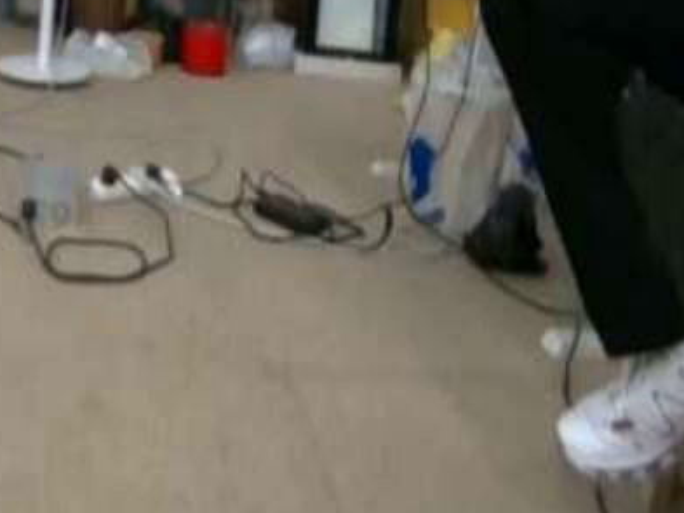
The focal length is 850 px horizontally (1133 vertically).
**Checking: how far is the spot at pixel (180, 242) from my camera right now? (in m) Round it.**
1.7

**How far off is the spot at pixel (216, 2) from whoever took this picture? (in m) Round it.**
3.5

**Give me the depth of the spot at pixel (437, 440). (in m) Round it.**
1.2

**How far off is the spot at pixel (277, 253) from whoever took this picture? (in m) Round it.**
1.7

